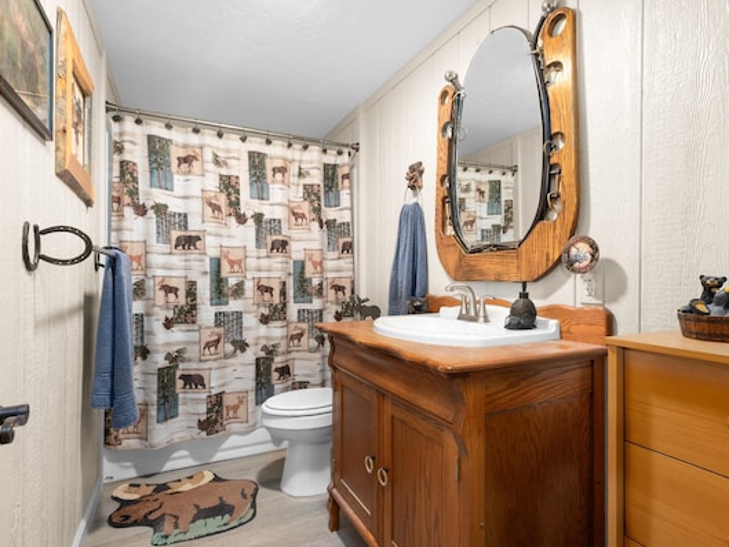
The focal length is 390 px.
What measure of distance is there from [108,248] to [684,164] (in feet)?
7.02

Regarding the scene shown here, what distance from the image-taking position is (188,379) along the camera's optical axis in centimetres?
240

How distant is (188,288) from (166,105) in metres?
1.42

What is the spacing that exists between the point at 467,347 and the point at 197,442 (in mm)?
2091

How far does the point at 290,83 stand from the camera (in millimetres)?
2473

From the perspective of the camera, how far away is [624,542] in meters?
0.84

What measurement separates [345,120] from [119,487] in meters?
2.83

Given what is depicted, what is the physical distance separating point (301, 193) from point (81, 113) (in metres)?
1.36

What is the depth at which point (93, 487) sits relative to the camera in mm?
1963

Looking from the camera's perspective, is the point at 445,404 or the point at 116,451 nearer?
the point at 445,404

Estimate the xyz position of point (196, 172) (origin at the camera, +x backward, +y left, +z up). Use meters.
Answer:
(-2.44, 1.04, 0.62)

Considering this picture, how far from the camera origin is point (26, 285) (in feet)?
3.34

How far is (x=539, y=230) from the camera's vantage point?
142cm

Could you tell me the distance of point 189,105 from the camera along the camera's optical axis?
9.26 feet

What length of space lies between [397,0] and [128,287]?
1754mm

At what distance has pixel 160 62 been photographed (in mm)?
2265

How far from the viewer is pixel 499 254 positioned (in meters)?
1.60

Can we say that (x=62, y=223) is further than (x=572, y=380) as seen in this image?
Yes

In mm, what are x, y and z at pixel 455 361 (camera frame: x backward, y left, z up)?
(-951, -225, -218)

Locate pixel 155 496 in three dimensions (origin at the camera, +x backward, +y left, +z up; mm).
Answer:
(-2079, 1112, -1189)

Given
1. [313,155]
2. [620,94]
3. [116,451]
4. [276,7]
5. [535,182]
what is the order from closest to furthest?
[620,94]
[535,182]
[276,7]
[116,451]
[313,155]

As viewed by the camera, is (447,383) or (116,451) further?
(116,451)

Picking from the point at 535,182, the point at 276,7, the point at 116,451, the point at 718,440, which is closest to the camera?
the point at 718,440
